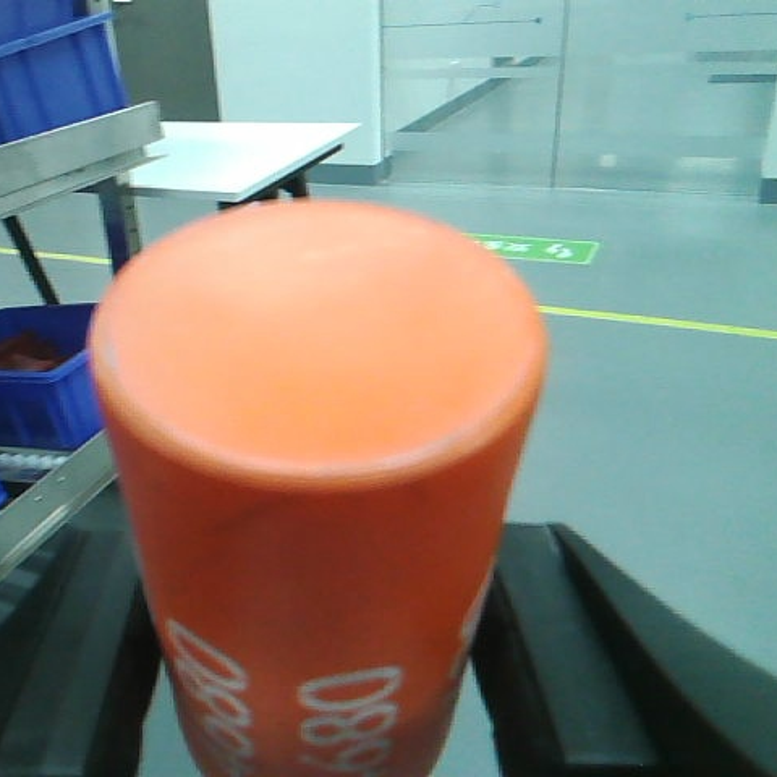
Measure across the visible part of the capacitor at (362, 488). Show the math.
Physical size ≈ 4.1 cm
Opposite edges: (123, 488), (510, 488)
Size in pixels = 510 - 123 = 387 px
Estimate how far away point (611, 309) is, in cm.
309.5
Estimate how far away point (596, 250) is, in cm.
369.4
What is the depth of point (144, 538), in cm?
8.6
